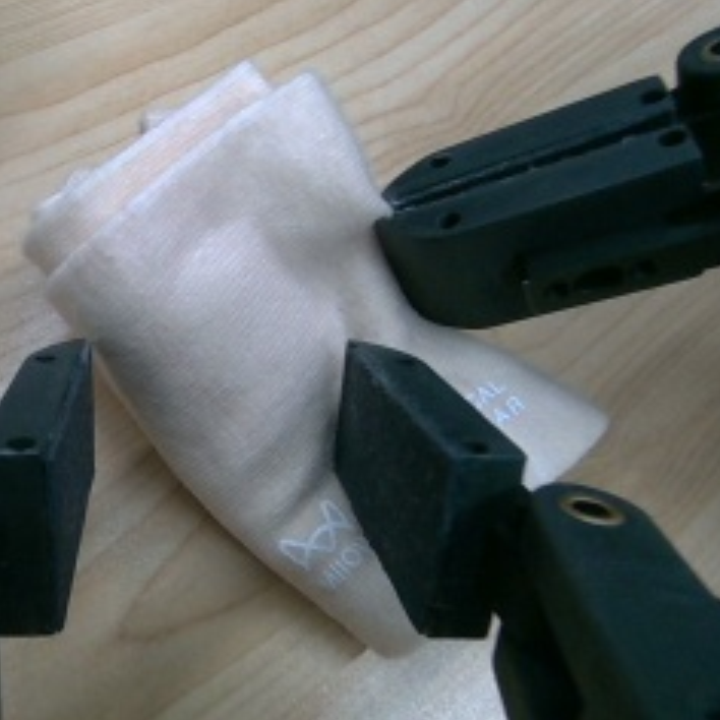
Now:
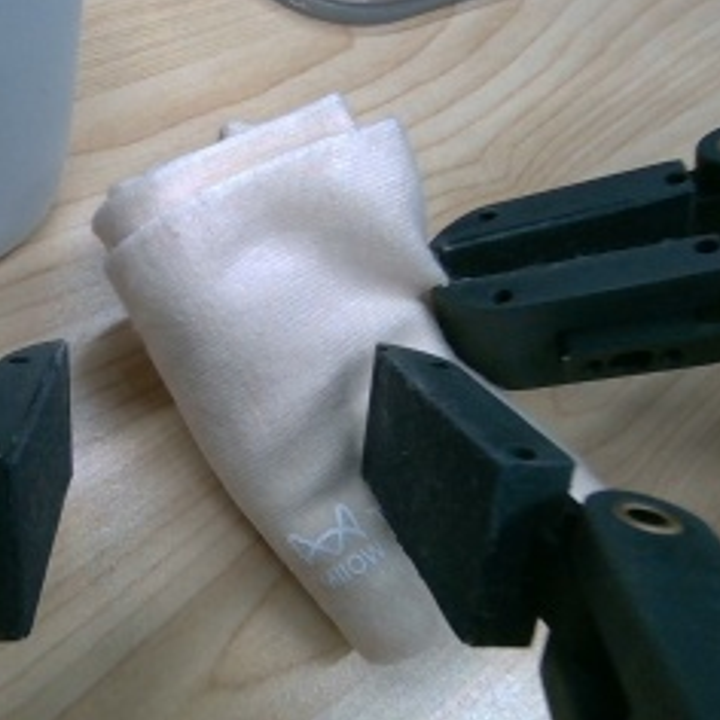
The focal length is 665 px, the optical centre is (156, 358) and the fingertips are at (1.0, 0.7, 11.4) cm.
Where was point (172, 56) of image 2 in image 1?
[102, 14]
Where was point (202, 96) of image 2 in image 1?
[134, 52]
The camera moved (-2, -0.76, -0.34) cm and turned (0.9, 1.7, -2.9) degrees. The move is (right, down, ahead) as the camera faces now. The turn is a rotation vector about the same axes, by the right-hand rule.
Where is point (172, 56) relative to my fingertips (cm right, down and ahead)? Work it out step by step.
Same point in image 1: (102, 14)
Lens distortion: small
Corrected for the turn = (102, 14) rotated by (-0.9, -1.7, 2.9) degrees = (100, 24)
Shift in x = 100 − 172 = -72 px
Pixels from centre = 100 − 156 = -56 px
Depth = (focal length × move right − pixels from centre × move ahead) / shift = (665 × (-2) − (-56) × (-0.34)) / (-72) = (-1330 − 19.04) / (-72) = -1349.04 / (-72) = 18.7 cm
Right of the camera = (x − centre x) × depth / focal length = (172 − 156) × 18.7 / 665 = 0.4 cm
Down from the camera = (y − centre y) × depth / focal length = (56 − 358) × 18.7 / 665 = -8.5 cm
Offset = (right, down, depth) − fingertips = (0.4, -8.5, 18.7) − (1.0, 0.7, 11.4) = (-0.6, -9.2, 7.3) cm
Is that point where the fingertips would close? no
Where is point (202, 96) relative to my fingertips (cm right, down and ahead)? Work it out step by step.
Same point in image 1: (134, 52)
Lens distortion: small
Corrected for the turn = (134, 52) rotated by (-0.9, -1.7, 2.9) degrees = (130, 63)
Shift in x = 130 − 202 = -72 px
Pixels from centre = 130 − 156 = -26 px
Depth = (focal length × move right − pixels from centre × move ahead) / shift = (665 × (-2) − (-26) × (-0.34)) / (-72) = (-1330 − 8.84) / (-72) = -1338.84 / (-72) = 18.6 cm
Right of the camera = (x − centre x) × depth / focal length = (202 − 156) × 18.6 / 665 = 1.3 cm
Down from the camera = (y − centre y) × depth / focal length = (96 − 358) × 18.6 / 665 = -7.3 cm
Offset = (right, down, depth) − fingertips = (1.3, -7.3, 18.6) − (1.0, 0.7, 11.4) = (0.3, -8.0, 7.2) cm
Is that point where the fingertips would close? no
